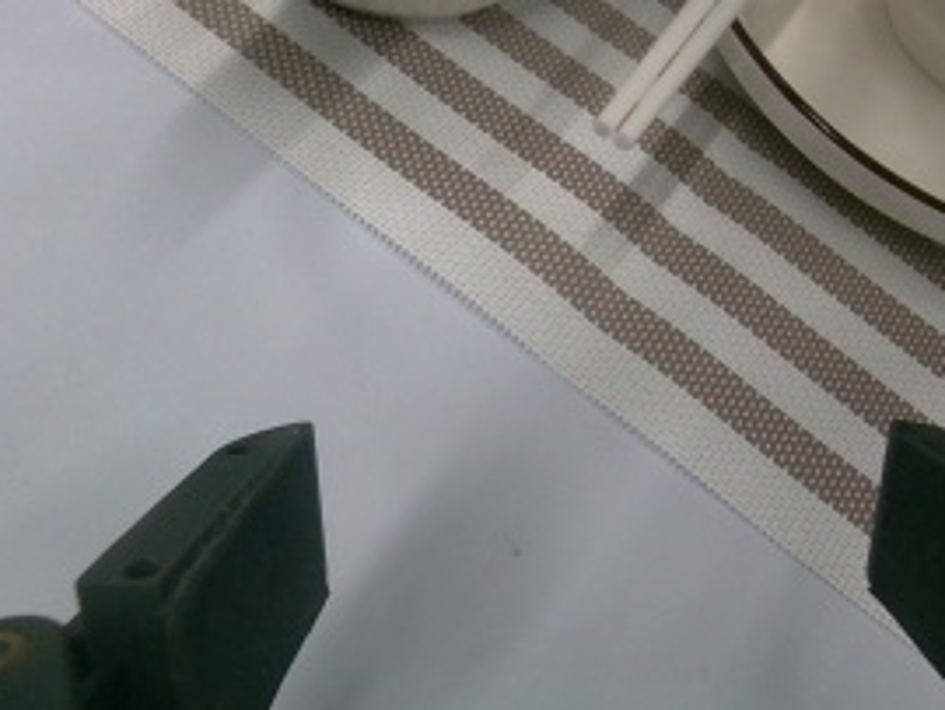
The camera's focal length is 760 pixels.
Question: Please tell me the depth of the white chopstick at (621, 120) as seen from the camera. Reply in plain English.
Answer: I'd say 141 mm.

